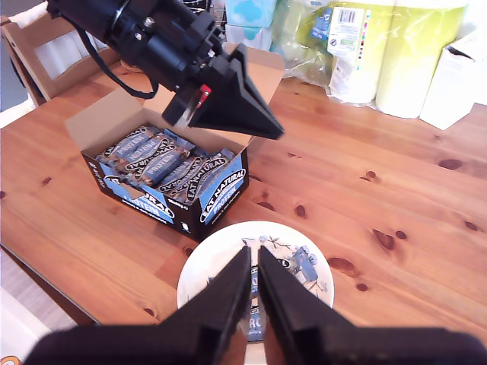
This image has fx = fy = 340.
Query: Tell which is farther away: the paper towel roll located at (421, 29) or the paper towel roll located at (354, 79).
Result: The paper towel roll located at (354, 79)
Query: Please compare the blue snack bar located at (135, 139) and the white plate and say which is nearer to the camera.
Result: The white plate
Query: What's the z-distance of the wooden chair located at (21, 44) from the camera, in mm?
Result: ~767 mm
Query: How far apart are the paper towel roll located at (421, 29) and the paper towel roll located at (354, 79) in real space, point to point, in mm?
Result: ~148 mm
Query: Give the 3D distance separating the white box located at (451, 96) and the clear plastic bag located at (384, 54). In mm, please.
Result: ~144 mm
